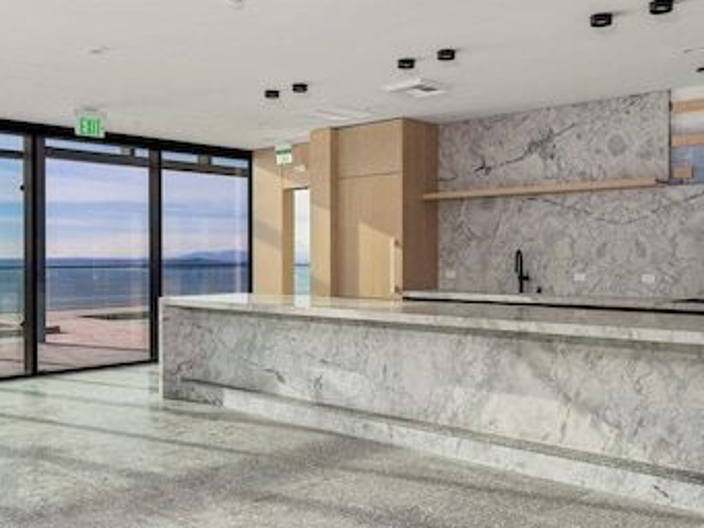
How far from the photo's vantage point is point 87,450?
5071 mm

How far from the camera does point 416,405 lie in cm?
512

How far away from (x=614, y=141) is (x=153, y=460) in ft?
16.0

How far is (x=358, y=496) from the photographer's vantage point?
4.05 m

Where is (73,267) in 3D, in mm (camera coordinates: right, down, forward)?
(-3272, 35, 8844)

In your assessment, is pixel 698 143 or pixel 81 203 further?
pixel 81 203

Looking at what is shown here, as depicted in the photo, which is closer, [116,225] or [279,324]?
[279,324]

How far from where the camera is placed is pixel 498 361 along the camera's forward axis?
183 inches

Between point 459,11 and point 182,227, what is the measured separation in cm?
613

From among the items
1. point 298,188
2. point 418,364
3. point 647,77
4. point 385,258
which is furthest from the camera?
point 298,188

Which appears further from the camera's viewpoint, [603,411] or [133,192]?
[133,192]

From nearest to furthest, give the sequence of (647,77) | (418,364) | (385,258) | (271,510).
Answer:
(271,510) < (418,364) < (647,77) < (385,258)

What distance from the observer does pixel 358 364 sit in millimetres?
5475

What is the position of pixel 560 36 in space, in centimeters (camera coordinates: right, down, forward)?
(139, -152, 491)

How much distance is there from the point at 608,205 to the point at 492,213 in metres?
1.27

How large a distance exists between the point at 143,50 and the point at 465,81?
2.61 meters

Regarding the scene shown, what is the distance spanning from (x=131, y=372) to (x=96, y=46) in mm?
4316

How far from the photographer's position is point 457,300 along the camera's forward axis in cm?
726

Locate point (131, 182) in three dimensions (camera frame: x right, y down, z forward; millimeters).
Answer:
(-2748, -1018, 9339)

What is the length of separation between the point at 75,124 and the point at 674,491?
6.65 meters

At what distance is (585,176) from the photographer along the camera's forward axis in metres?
7.03

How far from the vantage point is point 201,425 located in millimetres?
5736

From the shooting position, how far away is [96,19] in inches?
182
